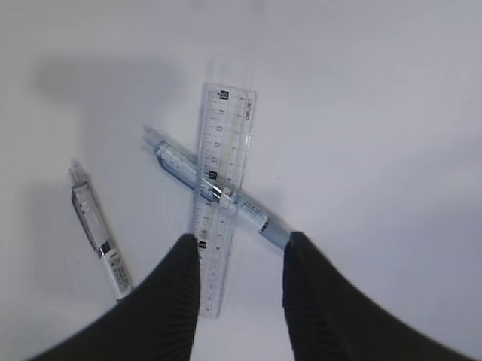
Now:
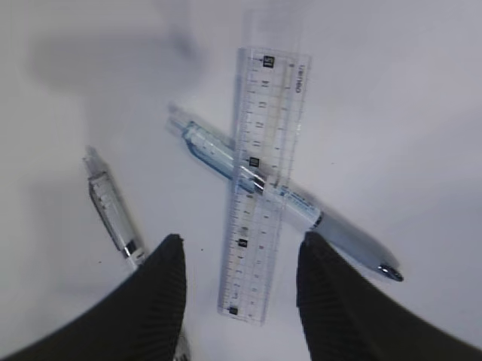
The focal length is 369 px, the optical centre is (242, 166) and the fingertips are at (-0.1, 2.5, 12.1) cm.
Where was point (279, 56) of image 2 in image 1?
[232, 91]
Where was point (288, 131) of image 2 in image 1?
[239, 151]
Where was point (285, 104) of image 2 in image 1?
[237, 129]
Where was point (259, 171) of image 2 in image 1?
[216, 183]
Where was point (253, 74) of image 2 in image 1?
[212, 104]
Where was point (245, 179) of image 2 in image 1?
[205, 189]
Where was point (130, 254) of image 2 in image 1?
[104, 254]
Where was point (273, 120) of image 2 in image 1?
[227, 141]
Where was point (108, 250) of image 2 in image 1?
[84, 251]
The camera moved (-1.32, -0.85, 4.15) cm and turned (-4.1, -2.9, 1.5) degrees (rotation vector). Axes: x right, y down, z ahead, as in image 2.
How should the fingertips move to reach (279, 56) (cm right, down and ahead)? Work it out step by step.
In image 1: (232, 91)
Lens distortion: small
Without the rotation = (232, 91) rotated by (4.1, 2.9, -1.5) degrees = (248, 63)
Shift in x = 248 - 279 = -31 px
Pixels from centre = 248 - 242 = 6 px
Depth = (focal length * move right - pixels from centre * move ahead) / shift = (369 * (-1.32) - 6 * 4.15) / (-31) = (-487.08 - 24.9) / (-31) = -511.98 / (-31) = 16.5 cm
Right of the camera = (x - centre x) * depth / focal length = (279 - 242) * 16.5 / 369 = 1.7 cm
Down from the camera = (y - centre y) * depth / focal length = (56 - 166) * 16.5 / 369 = -4.9 cm
Offset = (right, down, depth) - fingertips = (1.7, -4.9, 16.5) - (-0.1, 2.5, 12.1) = (1.8, -7.4, 4.4) cm
Between the fingers? no
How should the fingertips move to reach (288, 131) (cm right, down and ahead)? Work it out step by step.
In image 1: (239, 151)
Lens distortion: small
Without the rotation = (239, 151) rotated by (4.1, 2.9, -1.5) degrees = (257, 124)
Shift in x = 257 - 288 = -31 px
Pixels from centre = 257 - 242 = 15 px
Depth = (focal length * move right - pixels from centre * move ahead) / shift = (369 * (-1.32) - 15 * 4.15) / (-31) = (-487.08 - 62.25) / (-31) = -549.33 / (-31) = 17.7 cm
Right of the camera = (x - centre x) * depth / focal length = (288 - 242) * 17.7 / 369 = 2.2 cm
Down from the camera = (y - centre y) * depth / focal length = (131 - 166) * 17.7 / 369 = -1.7 cm
Offset = (right, down, depth) - fingertips = (2.2, -1.7, 17.7) - (-0.1, 2.5, 12.1) = (2.3, -4.2, 5.6) cm
Between the fingers? no
